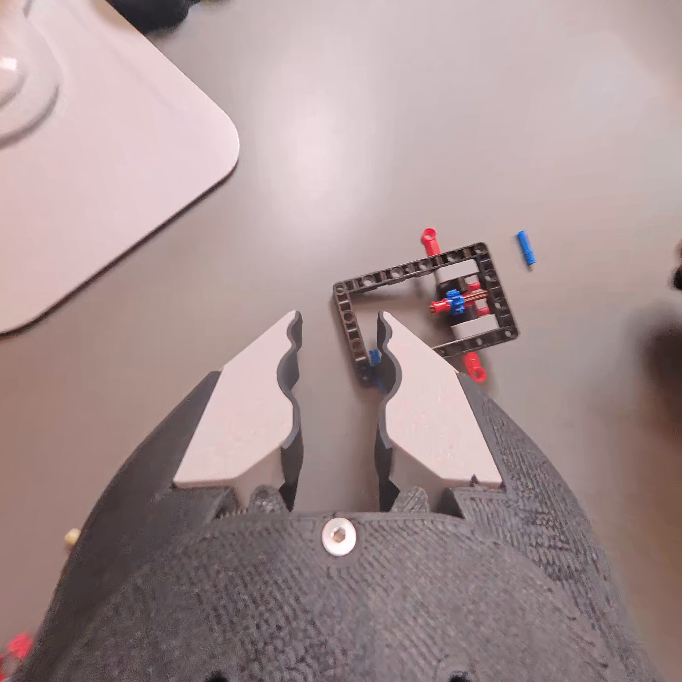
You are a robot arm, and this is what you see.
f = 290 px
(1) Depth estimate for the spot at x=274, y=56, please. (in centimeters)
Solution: 18.3 cm
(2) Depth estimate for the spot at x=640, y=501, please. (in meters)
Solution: 0.181 m
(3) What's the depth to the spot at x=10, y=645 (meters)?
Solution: 0.106 m
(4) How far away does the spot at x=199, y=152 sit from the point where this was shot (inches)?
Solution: 6.2 in
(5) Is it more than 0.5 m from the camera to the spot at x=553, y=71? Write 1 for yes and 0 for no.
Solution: 0
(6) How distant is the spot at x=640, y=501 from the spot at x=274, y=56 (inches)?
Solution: 14.4 in
